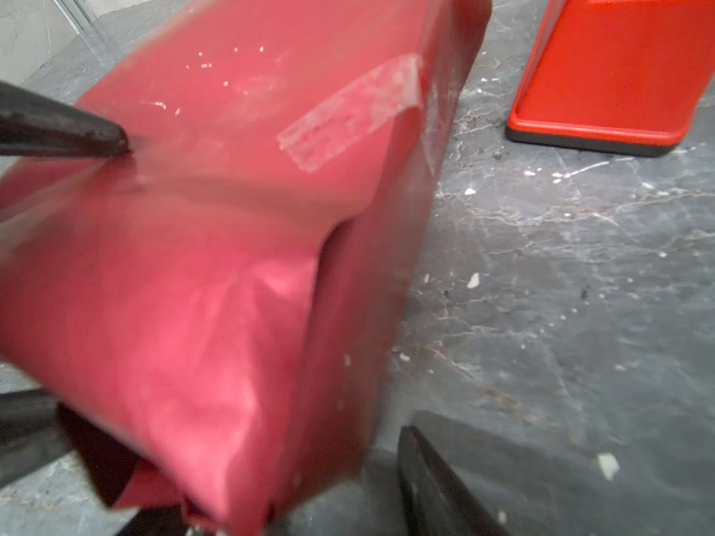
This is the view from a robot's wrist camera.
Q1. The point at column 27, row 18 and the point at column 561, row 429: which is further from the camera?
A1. the point at column 27, row 18

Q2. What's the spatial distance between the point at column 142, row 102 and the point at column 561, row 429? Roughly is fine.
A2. 173mm

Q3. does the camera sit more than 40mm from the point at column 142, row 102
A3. yes

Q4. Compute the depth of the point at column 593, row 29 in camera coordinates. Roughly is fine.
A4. 121mm

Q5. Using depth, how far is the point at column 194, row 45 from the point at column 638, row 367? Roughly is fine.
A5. 186mm

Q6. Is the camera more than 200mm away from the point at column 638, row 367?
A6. no

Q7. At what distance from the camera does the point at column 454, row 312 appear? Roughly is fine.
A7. 123mm

